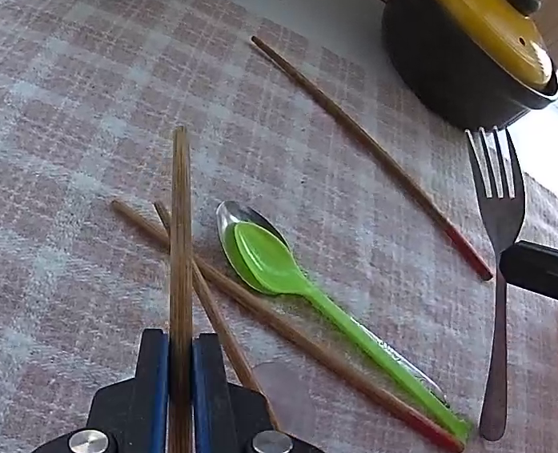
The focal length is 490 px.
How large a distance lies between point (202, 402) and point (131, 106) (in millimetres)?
188

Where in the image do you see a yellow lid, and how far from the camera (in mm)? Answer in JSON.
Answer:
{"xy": [483, 12], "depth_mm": 320}

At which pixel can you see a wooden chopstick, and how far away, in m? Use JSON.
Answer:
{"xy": [181, 229], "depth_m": 0.140}

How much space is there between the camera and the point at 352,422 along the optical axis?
0.726 feet

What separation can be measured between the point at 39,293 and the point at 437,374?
21.0 centimetres

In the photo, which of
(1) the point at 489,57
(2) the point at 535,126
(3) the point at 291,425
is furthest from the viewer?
(2) the point at 535,126

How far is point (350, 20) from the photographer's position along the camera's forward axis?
0.398 metres

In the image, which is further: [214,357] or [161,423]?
[214,357]

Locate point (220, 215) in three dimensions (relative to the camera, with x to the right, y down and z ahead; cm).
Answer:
(-2.6, -0.5, 22.2)

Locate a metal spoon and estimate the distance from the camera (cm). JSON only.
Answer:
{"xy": [235, 217], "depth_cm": 22.6}

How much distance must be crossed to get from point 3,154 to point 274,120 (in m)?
0.153

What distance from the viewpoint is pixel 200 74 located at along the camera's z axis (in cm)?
27.7

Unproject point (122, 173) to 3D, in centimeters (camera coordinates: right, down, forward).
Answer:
(-7.3, -2.5, 22.2)

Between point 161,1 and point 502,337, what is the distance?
0.311m

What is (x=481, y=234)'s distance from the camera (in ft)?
1.105

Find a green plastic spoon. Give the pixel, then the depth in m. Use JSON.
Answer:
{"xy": [267, 261], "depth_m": 0.229}

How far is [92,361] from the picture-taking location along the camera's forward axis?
0.177 m

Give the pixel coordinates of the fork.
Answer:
(499, 213)

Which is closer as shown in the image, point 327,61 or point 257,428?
point 257,428

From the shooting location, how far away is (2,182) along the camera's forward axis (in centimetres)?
19.0

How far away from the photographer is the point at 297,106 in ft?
0.990

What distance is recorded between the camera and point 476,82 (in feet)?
1.112
